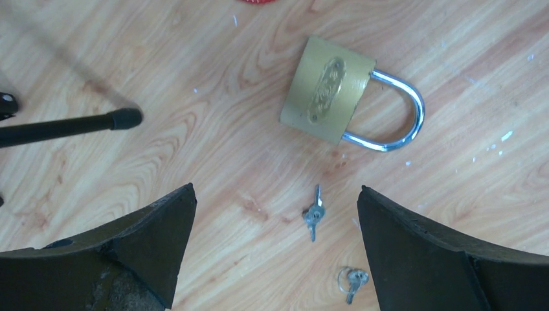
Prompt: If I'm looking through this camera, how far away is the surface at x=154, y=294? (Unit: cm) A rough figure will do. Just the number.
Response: 10

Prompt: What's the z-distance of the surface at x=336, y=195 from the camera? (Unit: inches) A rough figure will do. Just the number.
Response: 10

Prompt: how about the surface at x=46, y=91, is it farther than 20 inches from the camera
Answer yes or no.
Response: No.

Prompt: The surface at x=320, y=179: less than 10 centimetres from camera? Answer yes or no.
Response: No.

